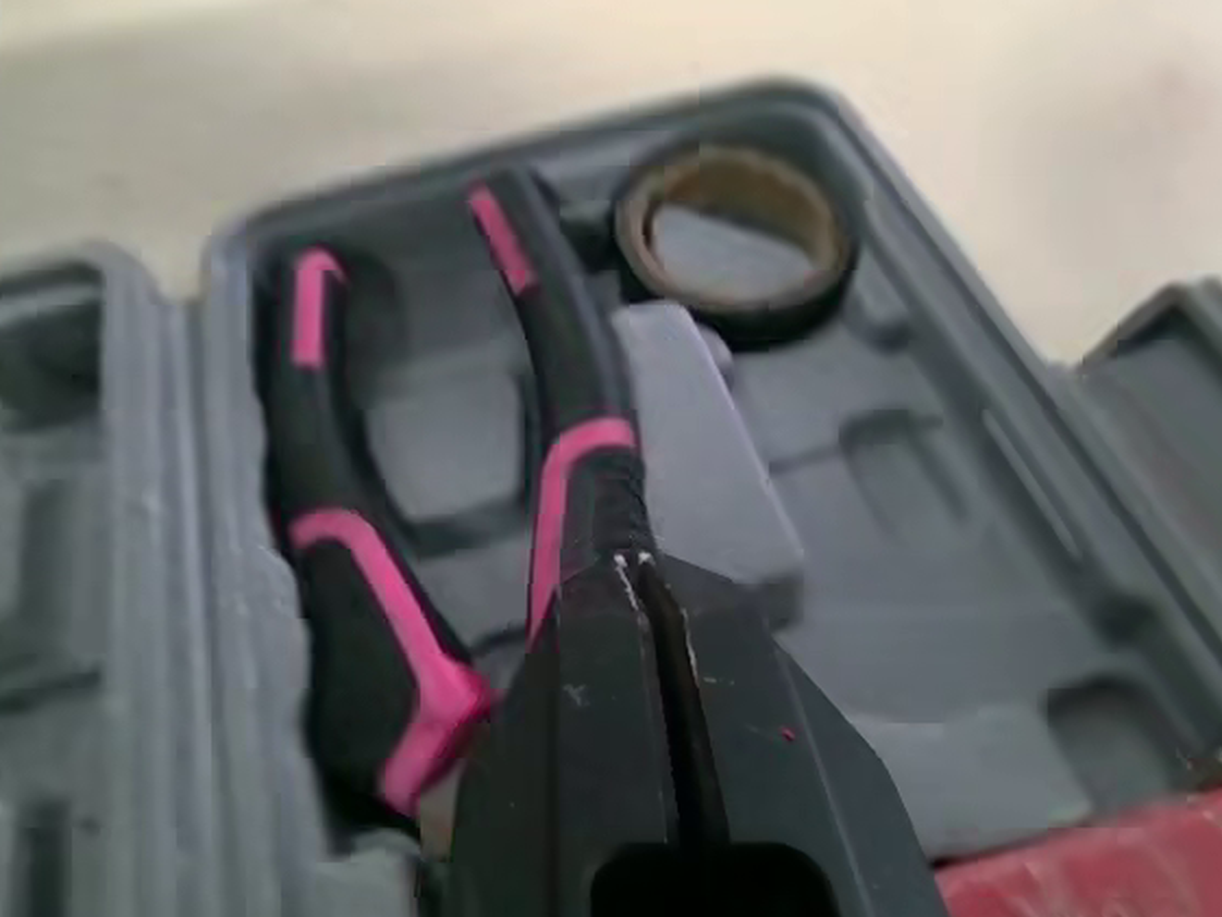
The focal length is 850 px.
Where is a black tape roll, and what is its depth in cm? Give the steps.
Position in the image: (750, 188)
Edges: (624, 187), (841, 293)
Span in pixels = √((841 - 624)² + (293 - 187)²) = 242 px
Physical span ≈ 4.3 cm
Depth = focal length × physical span / span in pixels = 850 × 4.3 / 242 = 15.1 cm
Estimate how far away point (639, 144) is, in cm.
15.1
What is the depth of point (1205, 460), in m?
0.10
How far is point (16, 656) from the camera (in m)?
0.12
